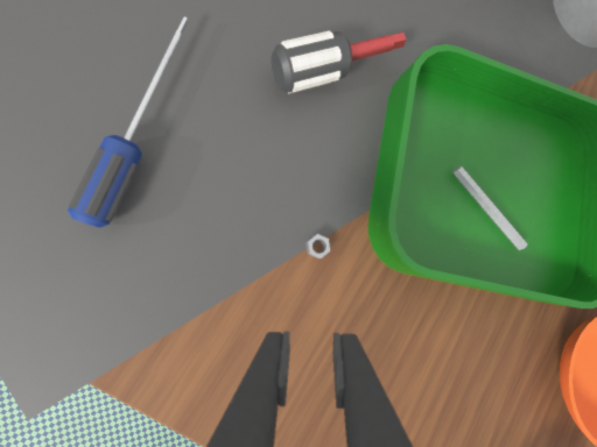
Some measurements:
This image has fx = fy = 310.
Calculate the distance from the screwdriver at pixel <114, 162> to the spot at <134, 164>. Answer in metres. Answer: 0.010 metres
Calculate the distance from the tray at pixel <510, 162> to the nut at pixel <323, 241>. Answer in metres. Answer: 0.156 metres
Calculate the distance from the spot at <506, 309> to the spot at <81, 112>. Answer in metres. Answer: 0.298 metres
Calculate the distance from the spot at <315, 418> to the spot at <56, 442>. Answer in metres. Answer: 0.837 metres
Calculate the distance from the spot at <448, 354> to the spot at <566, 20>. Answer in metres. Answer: 0.283 metres
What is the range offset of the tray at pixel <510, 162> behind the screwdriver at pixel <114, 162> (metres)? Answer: 0.075 metres
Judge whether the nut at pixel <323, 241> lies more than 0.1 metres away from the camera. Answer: yes
